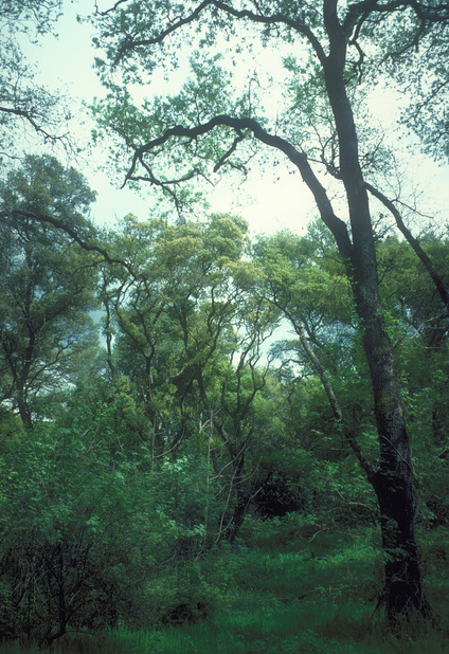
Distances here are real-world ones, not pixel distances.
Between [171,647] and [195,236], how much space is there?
53.8 ft

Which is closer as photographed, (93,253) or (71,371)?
(93,253)

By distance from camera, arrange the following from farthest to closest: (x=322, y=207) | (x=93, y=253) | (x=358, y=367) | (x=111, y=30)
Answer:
(x=93, y=253) > (x=358, y=367) > (x=111, y=30) > (x=322, y=207)

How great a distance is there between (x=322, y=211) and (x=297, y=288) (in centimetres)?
560

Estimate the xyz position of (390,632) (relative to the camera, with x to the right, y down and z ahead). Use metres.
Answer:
(1.99, 3.67, 5.53)

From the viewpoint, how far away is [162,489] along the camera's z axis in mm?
11700

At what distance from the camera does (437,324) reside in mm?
17299

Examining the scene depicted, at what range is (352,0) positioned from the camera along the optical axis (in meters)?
9.29

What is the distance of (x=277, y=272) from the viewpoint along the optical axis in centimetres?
1291

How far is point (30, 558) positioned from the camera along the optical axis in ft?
20.2

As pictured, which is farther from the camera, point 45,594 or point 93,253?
point 93,253

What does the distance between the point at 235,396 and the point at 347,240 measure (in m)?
16.8

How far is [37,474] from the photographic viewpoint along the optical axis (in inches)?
294

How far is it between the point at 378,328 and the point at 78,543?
527 centimetres

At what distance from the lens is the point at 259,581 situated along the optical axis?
39.2ft

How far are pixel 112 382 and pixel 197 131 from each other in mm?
13392

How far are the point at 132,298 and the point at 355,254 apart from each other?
15.9m

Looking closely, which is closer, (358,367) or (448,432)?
(448,432)

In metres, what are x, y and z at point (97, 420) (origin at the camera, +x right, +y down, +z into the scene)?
(-2.72, 2.01, 9.95)

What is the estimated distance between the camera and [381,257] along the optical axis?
15634 mm

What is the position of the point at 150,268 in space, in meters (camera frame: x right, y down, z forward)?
(-3.12, -2.50, 19.68)

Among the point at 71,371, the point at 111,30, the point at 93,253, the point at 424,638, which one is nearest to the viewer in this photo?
the point at 424,638

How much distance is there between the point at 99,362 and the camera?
27.4 meters
